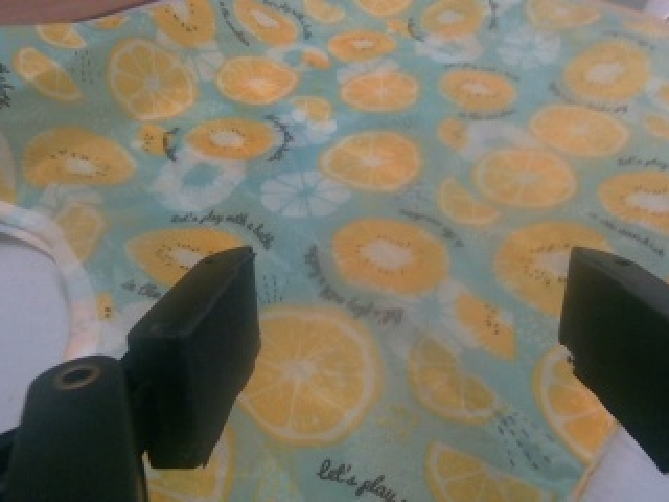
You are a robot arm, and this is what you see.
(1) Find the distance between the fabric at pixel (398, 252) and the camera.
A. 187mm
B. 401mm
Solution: A. 187mm
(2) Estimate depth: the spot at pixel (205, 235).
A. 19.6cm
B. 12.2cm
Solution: A. 19.6cm
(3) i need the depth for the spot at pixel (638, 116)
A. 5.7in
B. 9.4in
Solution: B. 9.4in
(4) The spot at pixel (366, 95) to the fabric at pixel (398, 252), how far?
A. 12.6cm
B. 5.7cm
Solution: A. 12.6cm
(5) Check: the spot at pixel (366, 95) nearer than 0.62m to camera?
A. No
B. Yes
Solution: B. Yes
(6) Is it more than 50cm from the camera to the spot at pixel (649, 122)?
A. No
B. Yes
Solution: A. No
